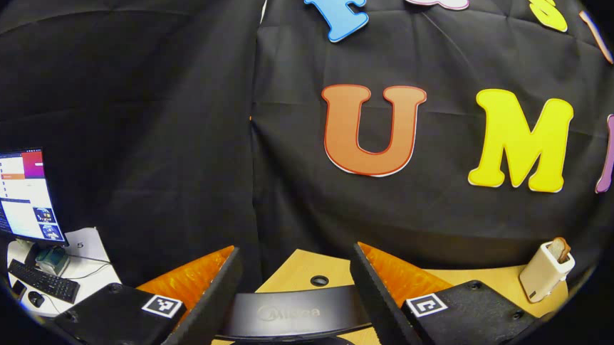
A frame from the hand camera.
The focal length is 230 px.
When the spot at x=251, y=45 and the spot at x=328, y=274 are compared by camera distance, the farther is the spot at x=251, y=45.
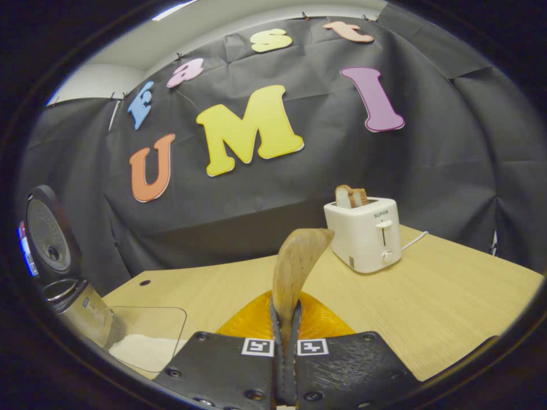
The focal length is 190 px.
When the spot at x=256, y=258 and the spot at x=372, y=272 are compared by camera distance, the farther is the spot at x=256, y=258.
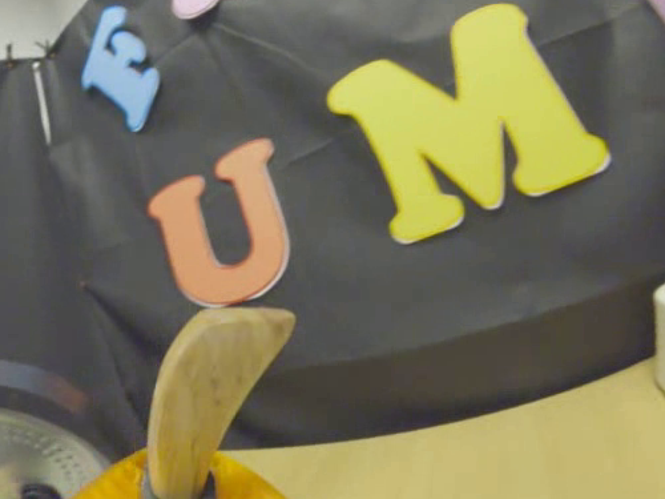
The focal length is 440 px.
When the spot at x=503, y=73 and the spot at x=156, y=5 are compared by camera distance, the farther is the spot at x=156, y=5.
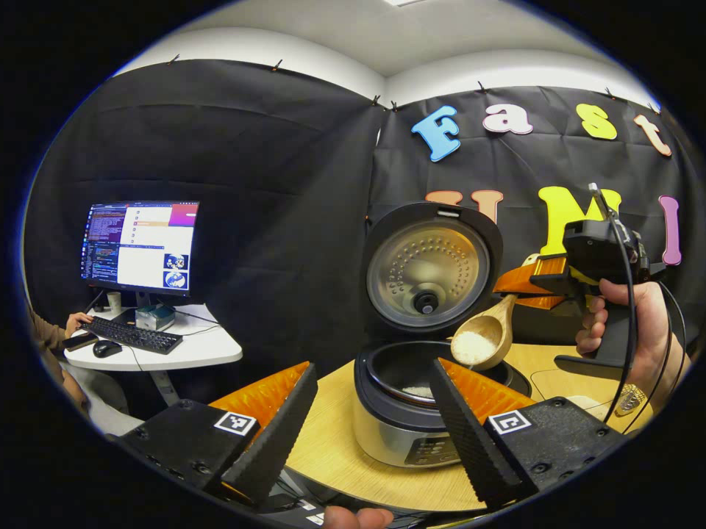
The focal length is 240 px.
When the spot at x=209, y=161 and the spot at x=418, y=418 are compared by camera distance, the farther is the spot at x=209, y=161.
